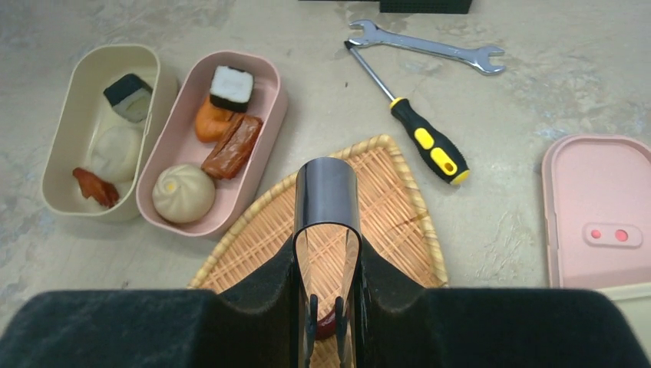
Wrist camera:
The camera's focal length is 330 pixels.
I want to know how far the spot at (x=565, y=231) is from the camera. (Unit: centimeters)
29.2 cm.
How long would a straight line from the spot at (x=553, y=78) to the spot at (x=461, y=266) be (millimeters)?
218 mm.
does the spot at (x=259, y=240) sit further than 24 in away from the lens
No.
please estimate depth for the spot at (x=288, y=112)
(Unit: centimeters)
36.2 cm.
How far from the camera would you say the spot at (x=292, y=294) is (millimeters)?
84 mm.
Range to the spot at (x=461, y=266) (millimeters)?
301 mm.
